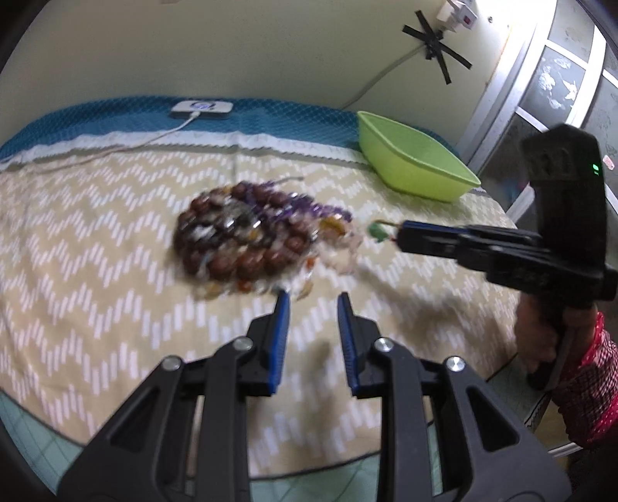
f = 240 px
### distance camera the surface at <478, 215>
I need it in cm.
32.7 centimetres, roughly.

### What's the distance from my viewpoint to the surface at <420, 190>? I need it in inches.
Somewhere near 10.9 inches.

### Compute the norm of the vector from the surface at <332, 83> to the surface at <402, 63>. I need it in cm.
About 16.4 centimetres, straight-line.

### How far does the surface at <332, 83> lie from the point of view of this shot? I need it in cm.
Around 37.6 centimetres.

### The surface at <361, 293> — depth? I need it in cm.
The camera is 16.5 centimetres from the surface at <361, 293>.

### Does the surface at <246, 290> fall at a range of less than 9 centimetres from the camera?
nope

